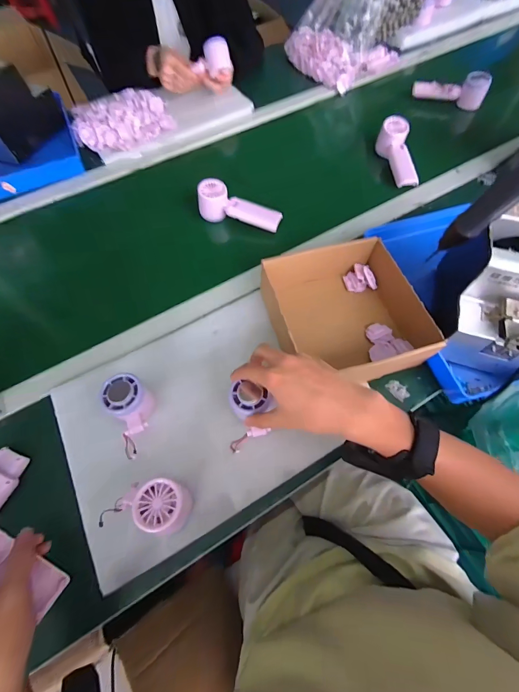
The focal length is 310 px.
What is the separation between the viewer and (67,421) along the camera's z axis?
1.418 ft

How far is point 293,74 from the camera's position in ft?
3.233

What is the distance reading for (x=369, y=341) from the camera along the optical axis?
0.475m

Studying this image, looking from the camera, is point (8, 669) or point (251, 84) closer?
point (8, 669)

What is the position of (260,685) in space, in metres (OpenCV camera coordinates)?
(0.001, 0.346, 0.314)

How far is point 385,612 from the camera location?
1.048 ft

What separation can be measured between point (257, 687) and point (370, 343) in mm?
421

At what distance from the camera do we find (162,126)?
741mm

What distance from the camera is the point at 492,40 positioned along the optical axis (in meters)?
1.086

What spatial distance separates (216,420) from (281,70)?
1.139 m

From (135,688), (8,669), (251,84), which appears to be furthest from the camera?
(251,84)

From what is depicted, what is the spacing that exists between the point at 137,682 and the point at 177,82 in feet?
3.656

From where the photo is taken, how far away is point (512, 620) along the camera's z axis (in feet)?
0.788

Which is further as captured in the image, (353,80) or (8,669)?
(353,80)

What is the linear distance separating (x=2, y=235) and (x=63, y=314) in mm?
241

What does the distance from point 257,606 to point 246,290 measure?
1.533ft

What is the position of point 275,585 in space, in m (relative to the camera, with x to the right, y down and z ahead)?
(0.023, 0.343, 0.440)

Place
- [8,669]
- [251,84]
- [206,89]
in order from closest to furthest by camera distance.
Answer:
[8,669] < [206,89] < [251,84]

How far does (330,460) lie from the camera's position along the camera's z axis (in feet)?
1.259

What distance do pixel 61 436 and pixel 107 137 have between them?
675mm

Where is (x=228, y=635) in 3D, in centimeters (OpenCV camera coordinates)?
(-4.6, 43.4, 46.1)

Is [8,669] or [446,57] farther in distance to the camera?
[446,57]

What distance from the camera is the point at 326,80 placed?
81.9cm
